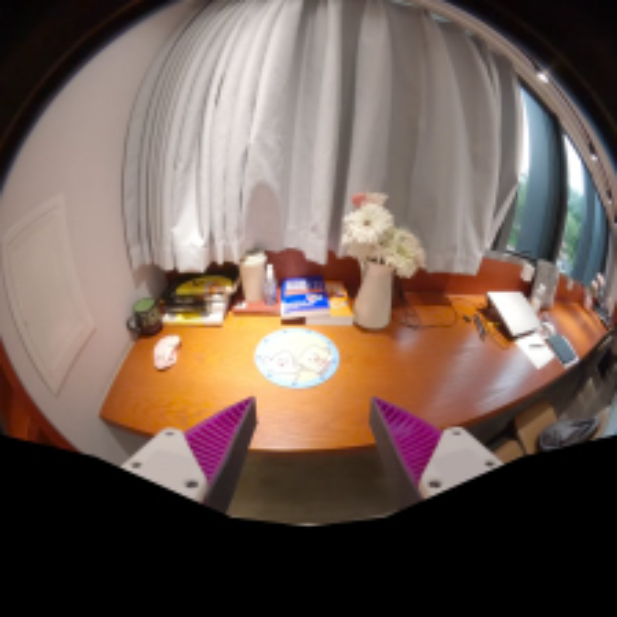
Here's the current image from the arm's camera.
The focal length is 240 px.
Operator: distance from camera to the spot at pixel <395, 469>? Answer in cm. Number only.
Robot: 8.6
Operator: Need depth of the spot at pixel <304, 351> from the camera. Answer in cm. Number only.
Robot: 48.6
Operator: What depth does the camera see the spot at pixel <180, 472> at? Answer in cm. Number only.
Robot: 6.5
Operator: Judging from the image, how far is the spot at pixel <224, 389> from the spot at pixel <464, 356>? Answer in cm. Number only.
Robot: 51.5
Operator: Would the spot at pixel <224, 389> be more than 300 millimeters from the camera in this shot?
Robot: yes
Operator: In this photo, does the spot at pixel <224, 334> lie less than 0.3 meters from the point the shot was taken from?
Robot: no
